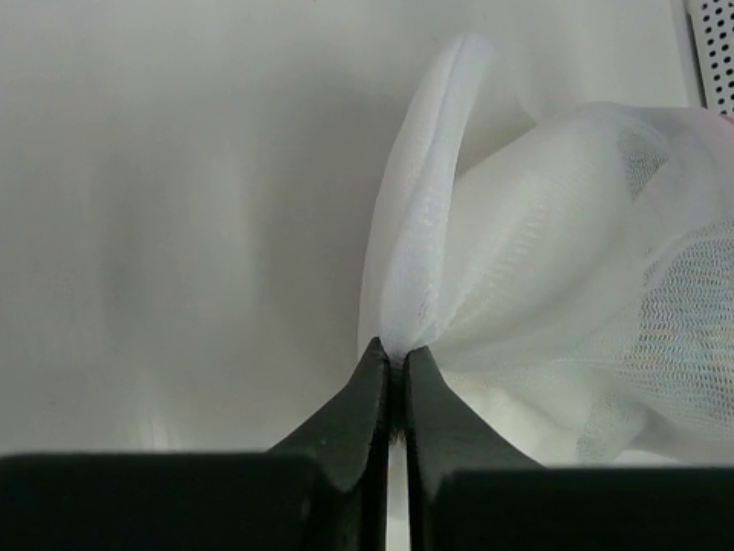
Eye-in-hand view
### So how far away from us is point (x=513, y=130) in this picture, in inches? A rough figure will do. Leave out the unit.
13

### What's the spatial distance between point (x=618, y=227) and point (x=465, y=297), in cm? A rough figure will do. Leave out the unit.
6

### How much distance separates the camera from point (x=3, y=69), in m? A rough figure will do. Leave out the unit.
0.17

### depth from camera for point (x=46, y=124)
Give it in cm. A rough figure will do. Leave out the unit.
18

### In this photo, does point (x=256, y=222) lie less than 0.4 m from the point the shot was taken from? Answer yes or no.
yes

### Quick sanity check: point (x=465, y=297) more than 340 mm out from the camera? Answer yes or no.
no

